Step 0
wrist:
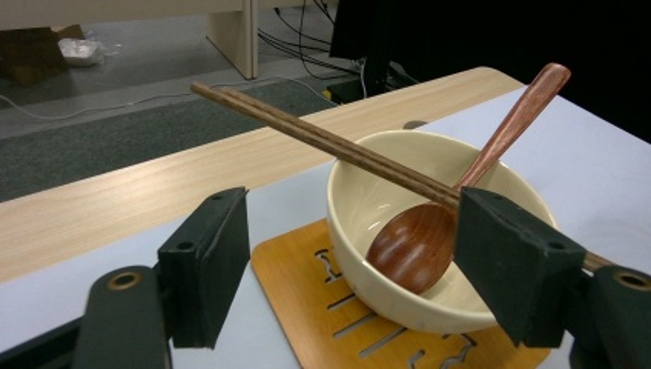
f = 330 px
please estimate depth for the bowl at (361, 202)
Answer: 0.215 m
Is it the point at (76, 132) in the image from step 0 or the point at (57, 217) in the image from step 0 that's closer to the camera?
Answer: The point at (57, 217) in the image from step 0
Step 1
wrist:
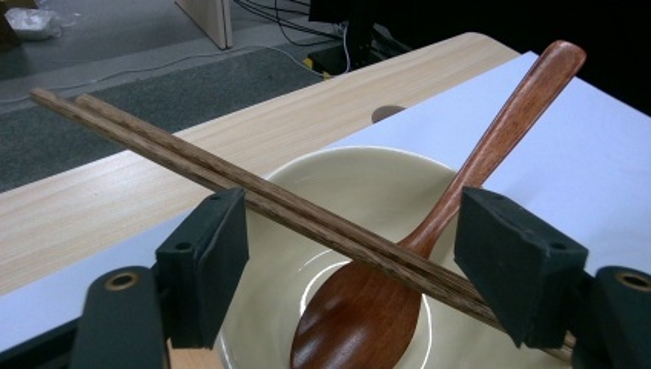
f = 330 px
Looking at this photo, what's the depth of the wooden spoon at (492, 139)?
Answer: 0.142 m
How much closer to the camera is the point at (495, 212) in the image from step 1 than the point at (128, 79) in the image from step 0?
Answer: 1.449 m
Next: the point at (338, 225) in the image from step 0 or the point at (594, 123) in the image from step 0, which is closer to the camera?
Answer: The point at (338, 225) in the image from step 0
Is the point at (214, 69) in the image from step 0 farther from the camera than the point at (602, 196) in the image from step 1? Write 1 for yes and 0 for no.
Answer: 1
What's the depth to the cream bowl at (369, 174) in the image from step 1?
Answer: 0.155 m
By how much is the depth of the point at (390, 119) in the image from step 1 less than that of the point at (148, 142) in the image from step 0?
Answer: 0.958 m
